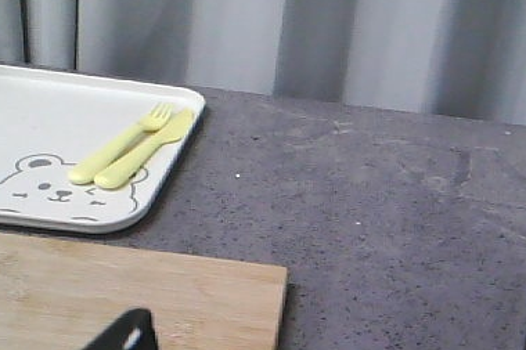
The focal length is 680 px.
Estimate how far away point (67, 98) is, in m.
0.676
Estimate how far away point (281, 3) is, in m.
0.729
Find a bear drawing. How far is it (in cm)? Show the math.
Position in the image: (39, 187)
Opposite edges: (1, 179), (133, 196)
Apparent span = √((133 - 1)² + (196 - 179)²) = 133 px
Actual span ≈ 10.2 cm
Distance from the camera = focal length × actual span / apparent span = 680 × 10.2 / 133 = 52.2 cm
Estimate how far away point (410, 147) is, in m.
0.680
